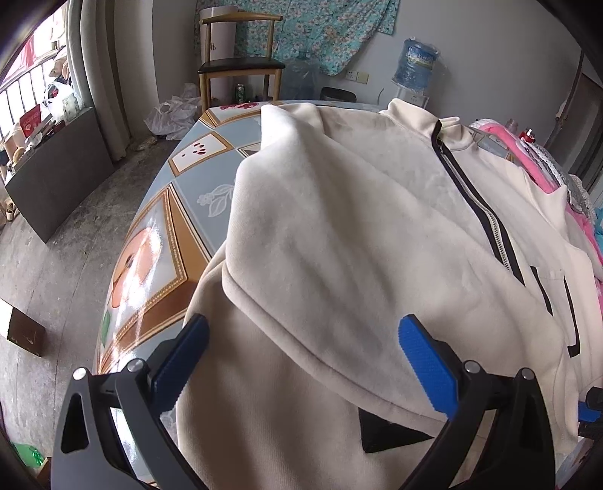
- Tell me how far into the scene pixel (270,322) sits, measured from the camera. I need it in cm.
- 9.1 centimetres
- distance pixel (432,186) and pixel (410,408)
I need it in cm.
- 20.2 centimetres
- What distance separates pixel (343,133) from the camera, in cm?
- 24.1 centimetres
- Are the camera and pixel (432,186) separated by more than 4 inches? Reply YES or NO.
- YES
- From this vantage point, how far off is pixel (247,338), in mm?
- 105 millimetres
